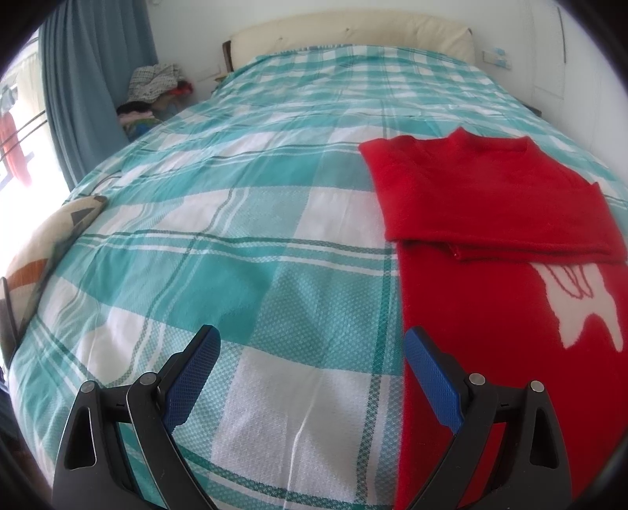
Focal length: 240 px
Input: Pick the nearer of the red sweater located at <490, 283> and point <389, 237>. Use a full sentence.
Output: In the comparison between the red sweater located at <490, 283> and point <389, 237>, the closer to the camera is the red sweater located at <490, 283>.
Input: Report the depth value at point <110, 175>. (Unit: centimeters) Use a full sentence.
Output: In this image, the depth of point <110, 175> is roughly 48.3 centimeters.
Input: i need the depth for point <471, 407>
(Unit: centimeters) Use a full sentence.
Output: The depth of point <471, 407> is 5.3 centimeters.
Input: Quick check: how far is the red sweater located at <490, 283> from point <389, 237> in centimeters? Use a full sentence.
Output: As the crow flies, the red sweater located at <490, 283> to point <389, 237> is 8.4 centimeters.
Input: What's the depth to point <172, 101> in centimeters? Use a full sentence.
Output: The photo places point <172, 101> at a depth of 144.4 centimeters.
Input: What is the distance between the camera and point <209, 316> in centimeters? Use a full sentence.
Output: In camera coordinates, point <209, 316> has a depth of 15.2 centimeters.
